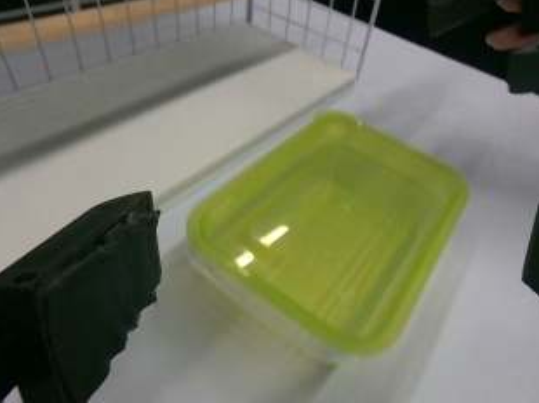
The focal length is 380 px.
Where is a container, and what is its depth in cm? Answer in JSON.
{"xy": [332, 224], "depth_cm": 25.9}
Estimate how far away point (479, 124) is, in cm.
39.1
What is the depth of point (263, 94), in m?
0.333
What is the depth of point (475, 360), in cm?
20.5
